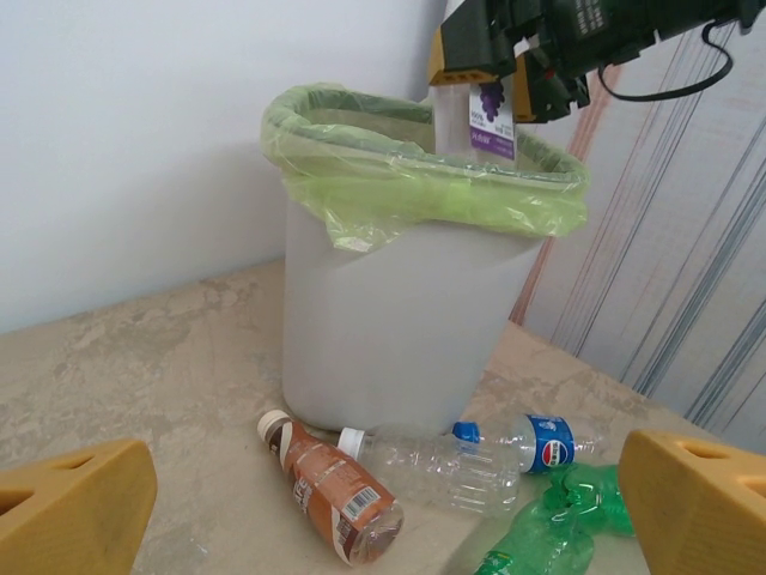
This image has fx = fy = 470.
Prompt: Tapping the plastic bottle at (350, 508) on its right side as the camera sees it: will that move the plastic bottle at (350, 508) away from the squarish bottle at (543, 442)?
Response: Yes.

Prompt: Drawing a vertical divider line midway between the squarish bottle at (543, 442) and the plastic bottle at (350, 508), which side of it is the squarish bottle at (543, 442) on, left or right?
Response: Right.

